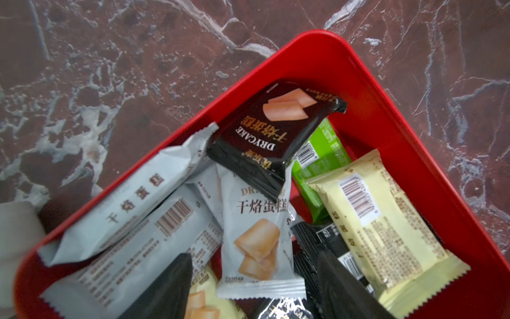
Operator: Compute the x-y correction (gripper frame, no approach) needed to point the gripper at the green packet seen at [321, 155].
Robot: Right 0.048 meters and up 0.032 meters.
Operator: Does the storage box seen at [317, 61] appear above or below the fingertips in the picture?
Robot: Above.
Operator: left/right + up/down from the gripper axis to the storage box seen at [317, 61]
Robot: Right 0.037 meters and up 0.088 meters.
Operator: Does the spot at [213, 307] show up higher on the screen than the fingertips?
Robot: No.
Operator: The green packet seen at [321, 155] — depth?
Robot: Around 0.128 meters.
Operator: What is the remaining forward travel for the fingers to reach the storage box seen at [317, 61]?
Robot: Around 0.056 meters.
